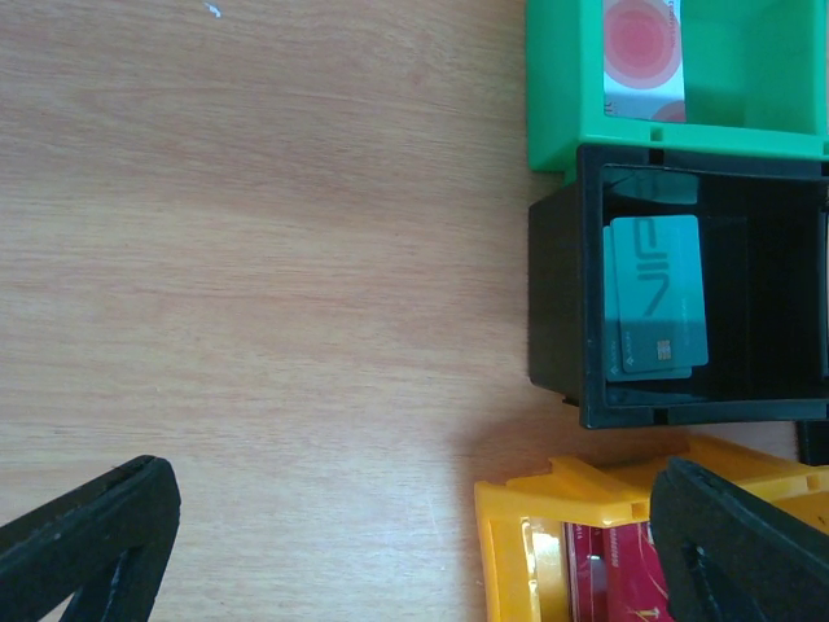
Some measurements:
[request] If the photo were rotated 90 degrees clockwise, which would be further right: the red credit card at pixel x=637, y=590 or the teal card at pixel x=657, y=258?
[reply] the teal card
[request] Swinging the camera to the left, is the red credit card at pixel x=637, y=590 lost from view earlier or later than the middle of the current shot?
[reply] earlier
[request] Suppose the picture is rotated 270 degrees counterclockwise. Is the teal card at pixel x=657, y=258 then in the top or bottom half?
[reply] bottom
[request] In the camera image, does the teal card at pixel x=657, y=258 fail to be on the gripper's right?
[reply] no
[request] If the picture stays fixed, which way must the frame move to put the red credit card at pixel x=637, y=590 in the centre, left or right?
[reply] right
